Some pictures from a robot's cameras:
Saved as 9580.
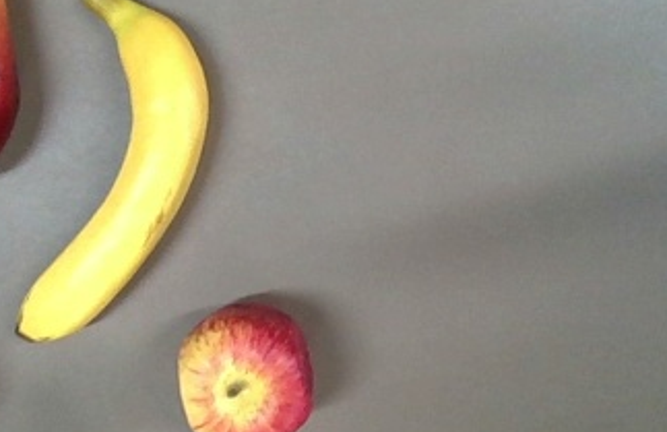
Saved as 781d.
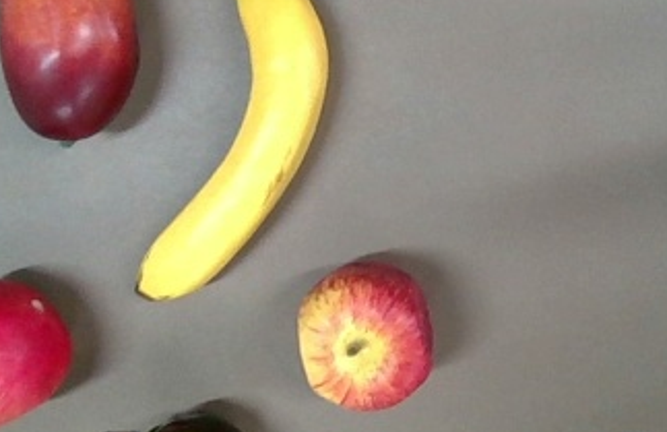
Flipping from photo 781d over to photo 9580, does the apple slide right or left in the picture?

left

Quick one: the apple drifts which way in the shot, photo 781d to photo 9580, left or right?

left

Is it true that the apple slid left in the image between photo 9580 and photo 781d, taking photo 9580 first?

no

